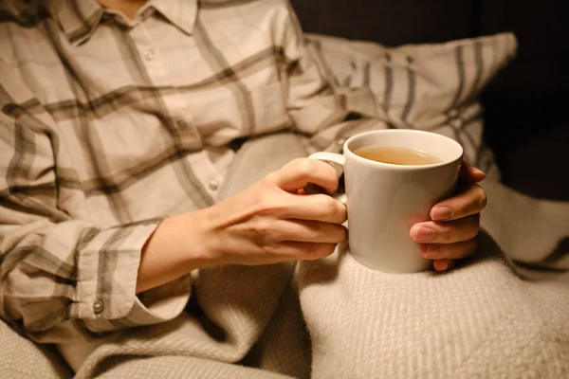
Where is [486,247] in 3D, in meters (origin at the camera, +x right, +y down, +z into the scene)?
(0.24, 0.07, 0.53)

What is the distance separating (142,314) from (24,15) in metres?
0.53

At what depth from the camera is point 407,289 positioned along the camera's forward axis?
45 centimetres

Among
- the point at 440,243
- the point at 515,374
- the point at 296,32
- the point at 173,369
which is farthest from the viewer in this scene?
the point at 296,32

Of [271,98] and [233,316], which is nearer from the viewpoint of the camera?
[233,316]

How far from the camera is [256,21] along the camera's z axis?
837 millimetres

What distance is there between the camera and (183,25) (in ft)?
2.57

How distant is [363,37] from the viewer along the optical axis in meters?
1.08

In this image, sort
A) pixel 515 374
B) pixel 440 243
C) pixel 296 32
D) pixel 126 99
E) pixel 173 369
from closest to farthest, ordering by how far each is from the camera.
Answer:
pixel 515 374 → pixel 440 243 → pixel 173 369 → pixel 126 99 → pixel 296 32

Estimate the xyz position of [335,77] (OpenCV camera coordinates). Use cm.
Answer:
(11, -25, 99)

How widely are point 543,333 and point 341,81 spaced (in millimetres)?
706

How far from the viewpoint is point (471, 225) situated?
47cm

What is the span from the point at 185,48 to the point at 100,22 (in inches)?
5.6

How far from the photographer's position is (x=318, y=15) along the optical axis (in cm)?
107

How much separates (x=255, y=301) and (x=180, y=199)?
0.24m

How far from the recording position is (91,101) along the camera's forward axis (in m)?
0.72

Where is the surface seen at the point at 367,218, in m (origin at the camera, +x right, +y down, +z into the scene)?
(0.08, 0.03, 0.44)

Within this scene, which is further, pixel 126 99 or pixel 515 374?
pixel 126 99

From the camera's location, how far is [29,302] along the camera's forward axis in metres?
0.58

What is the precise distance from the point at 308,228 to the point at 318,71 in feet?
1.57

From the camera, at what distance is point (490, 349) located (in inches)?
15.1

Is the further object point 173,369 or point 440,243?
point 173,369

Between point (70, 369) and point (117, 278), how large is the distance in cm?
20
